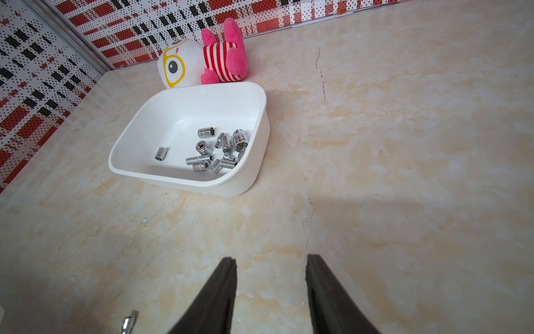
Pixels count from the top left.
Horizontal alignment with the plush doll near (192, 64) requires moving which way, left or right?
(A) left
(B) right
(A)

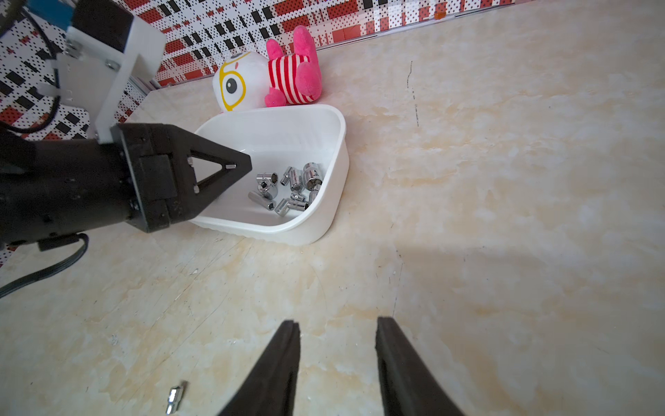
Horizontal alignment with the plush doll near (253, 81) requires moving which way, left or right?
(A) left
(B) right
(A)

